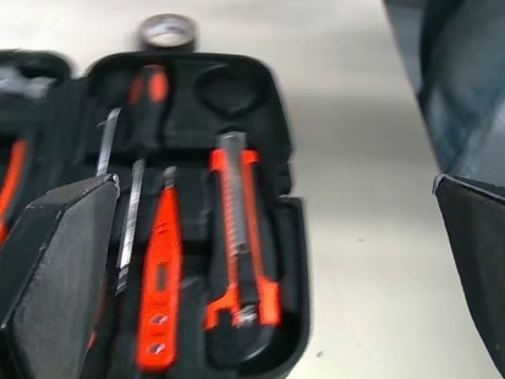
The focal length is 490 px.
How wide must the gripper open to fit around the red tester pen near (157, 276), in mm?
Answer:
20 millimetres.
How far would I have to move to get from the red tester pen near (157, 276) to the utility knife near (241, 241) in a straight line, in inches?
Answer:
2.0 inches.
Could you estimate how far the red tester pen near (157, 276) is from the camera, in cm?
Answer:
25.0 centimetres.
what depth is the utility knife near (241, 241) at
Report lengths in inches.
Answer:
10.6 inches.
